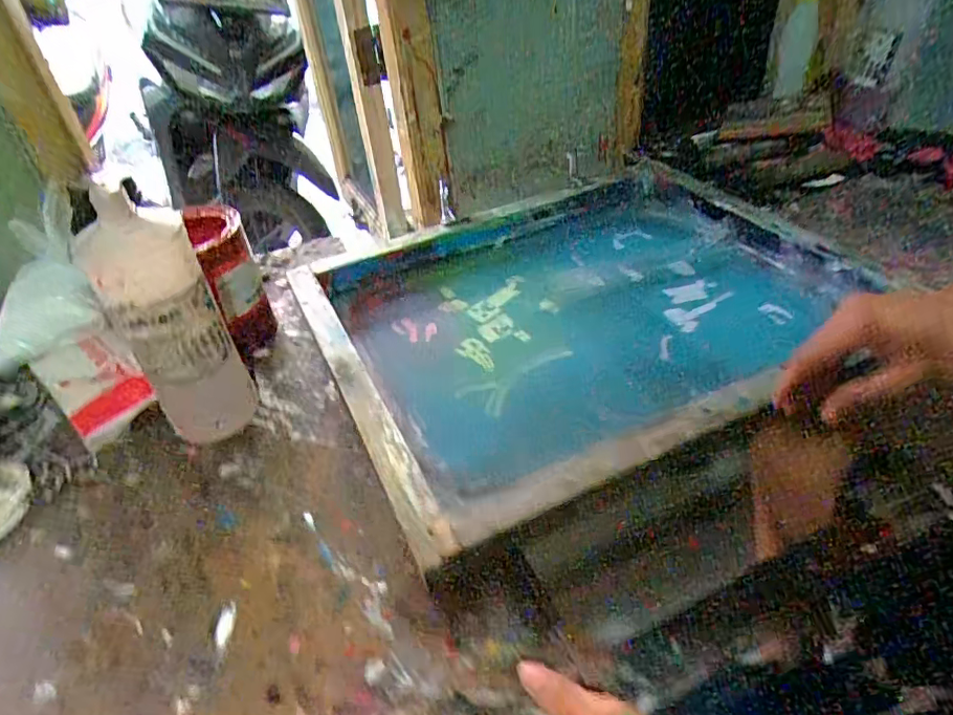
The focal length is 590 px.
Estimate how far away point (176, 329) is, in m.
0.47
